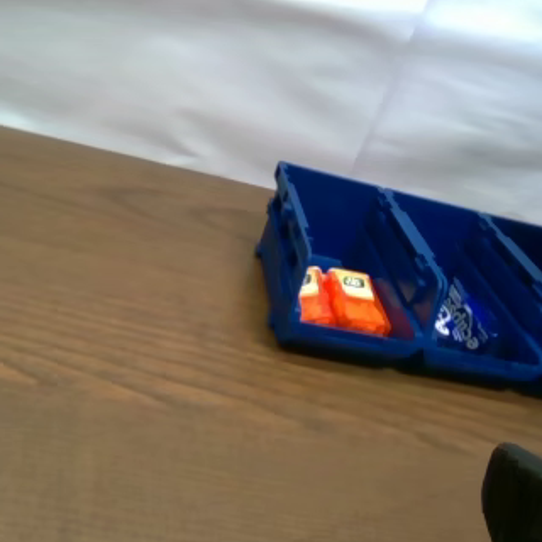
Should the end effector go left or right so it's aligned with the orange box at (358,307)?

Right.

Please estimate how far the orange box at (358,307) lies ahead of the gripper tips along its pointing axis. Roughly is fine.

29 centimeters.

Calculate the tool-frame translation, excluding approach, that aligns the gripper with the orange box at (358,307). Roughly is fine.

9 centimeters to the right, then 13 centimeters down.

